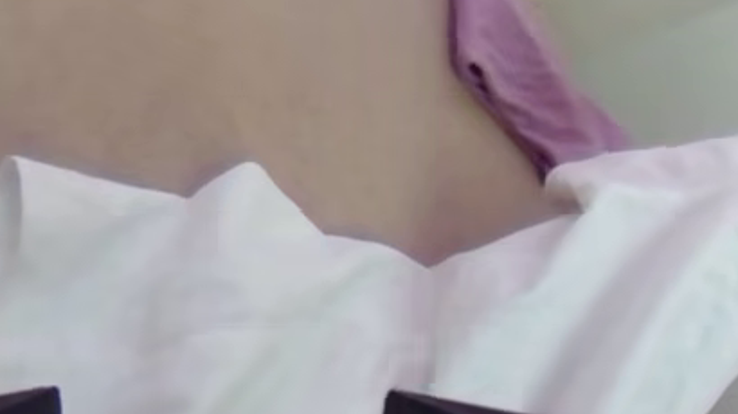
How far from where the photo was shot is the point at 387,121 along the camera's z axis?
1.279 feet

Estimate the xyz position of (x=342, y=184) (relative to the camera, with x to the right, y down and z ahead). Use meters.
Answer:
(-0.014, -0.012, 0.340)

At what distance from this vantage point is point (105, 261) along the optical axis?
0.21 m

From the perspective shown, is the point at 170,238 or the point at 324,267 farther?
the point at 324,267

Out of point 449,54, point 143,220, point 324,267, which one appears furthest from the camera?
point 449,54

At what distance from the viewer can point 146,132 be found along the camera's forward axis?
251 millimetres

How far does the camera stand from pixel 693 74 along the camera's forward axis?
158.0 centimetres

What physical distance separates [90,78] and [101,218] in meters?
0.06

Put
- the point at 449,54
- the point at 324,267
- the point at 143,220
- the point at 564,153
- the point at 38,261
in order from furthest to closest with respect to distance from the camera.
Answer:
the point at 564,153
the point at 449,54
the point at 324,267
the point at 143,220
the point at 38,261

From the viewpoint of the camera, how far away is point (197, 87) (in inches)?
10.97

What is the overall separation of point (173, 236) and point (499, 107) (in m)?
0.34

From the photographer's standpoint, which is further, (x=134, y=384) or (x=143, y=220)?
(x=143, y=220)

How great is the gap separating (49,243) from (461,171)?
0.31m

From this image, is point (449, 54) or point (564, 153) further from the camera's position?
point (564, 153)

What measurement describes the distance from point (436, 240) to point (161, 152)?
0.654 ft

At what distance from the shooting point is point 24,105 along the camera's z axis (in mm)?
210

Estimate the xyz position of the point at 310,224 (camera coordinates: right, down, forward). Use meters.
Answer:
(-0.028, 0.008, 0.301)

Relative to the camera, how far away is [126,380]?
0.655 feet

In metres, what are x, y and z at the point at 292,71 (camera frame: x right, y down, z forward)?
(-0.040, -0.074, 0.333)

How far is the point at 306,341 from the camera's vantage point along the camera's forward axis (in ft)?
0.85

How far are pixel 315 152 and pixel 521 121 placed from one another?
254 millimetres

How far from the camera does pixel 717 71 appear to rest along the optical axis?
153.8 centimetres

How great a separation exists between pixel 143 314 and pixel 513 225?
341 millimetres
